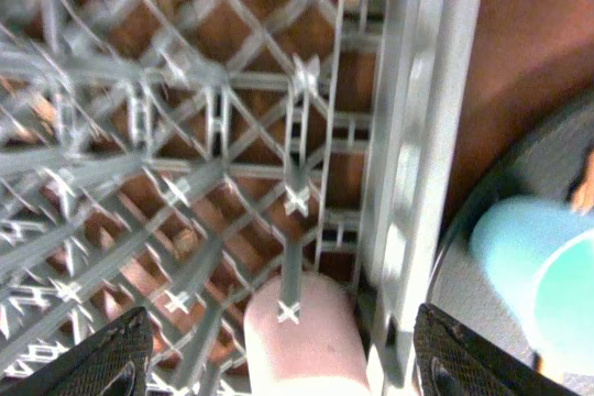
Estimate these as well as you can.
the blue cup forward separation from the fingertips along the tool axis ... 6 cm
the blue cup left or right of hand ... Right
